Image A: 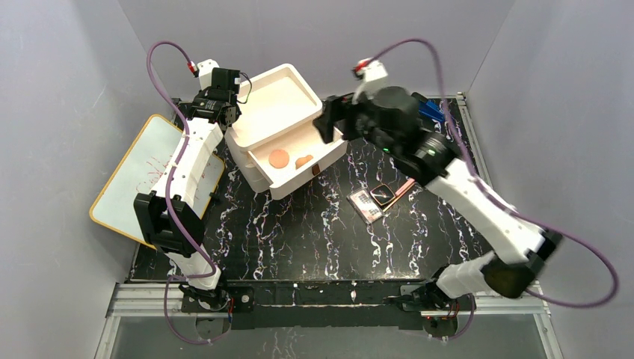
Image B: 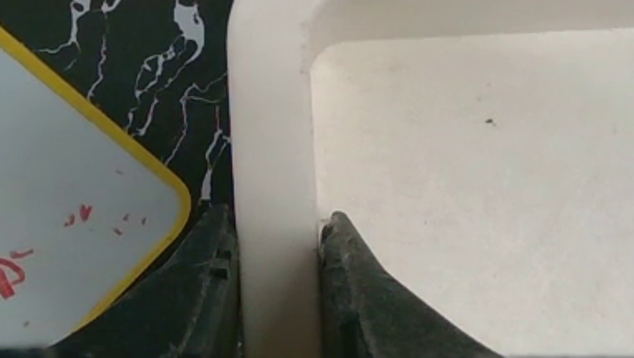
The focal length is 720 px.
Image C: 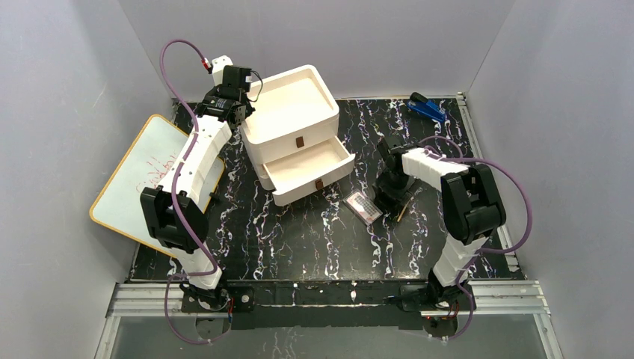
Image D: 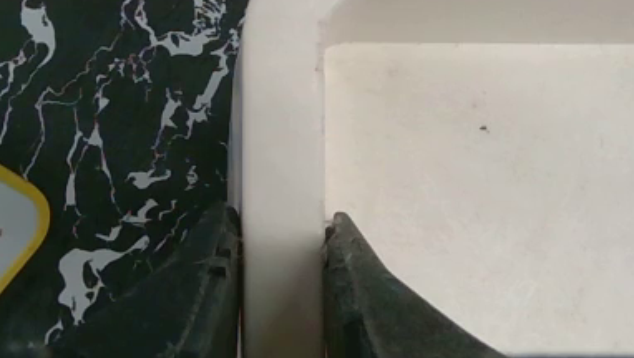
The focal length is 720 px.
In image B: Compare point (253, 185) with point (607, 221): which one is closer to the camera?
point (253, 185)
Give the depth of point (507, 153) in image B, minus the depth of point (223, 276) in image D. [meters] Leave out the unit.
0.055
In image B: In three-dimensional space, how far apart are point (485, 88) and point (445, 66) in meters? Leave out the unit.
0.010
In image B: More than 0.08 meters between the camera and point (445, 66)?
Yes
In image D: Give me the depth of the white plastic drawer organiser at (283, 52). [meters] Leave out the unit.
0.137
